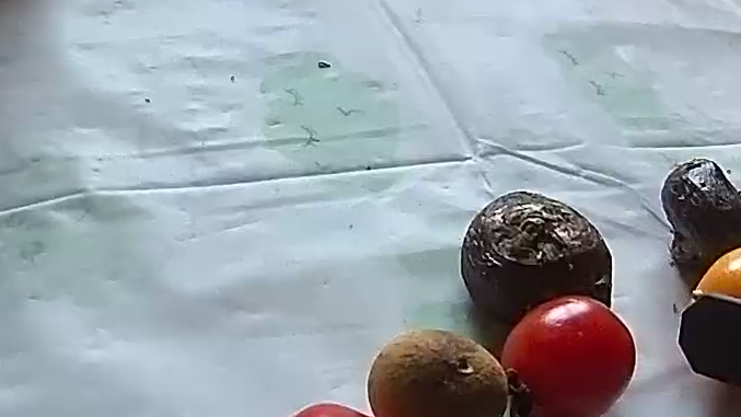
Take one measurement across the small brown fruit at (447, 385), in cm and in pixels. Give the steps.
Physical size ~ 2.7 cm
Opposite edges: (369, 399), (505, 375)
Size in the image = sqrt((505 - 369)**2 + (399 - 375)**2) = 138 px
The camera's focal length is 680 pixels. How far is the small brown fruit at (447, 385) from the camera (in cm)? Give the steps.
Depth = focal length * physical size / size in the image = 680 * 2.7 / 138 = 13.3 cm
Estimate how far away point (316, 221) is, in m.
0.18
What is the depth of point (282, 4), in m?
0.26
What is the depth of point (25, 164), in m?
0.19
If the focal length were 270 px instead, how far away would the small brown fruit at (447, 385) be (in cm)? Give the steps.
Depth = focal length * physical size / size in the image = 270 * 2.7 / 138 = 5.3 cm
